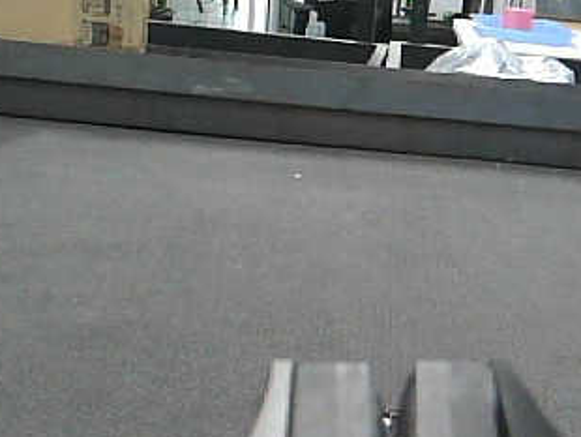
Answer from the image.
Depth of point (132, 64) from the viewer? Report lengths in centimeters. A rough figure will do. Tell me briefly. The depth of point (132, 64) is 92 cm.
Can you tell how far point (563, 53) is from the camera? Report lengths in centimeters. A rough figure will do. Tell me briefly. The estimated depth of point (563, 53) from the camera is 190 cm.
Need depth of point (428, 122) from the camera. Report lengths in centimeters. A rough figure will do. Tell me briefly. From where the picture was taken, point (428, 122) is about 90 cm away.
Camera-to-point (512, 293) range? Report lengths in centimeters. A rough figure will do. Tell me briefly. Point (512, 293) has a depth from the camera of 60 cm.
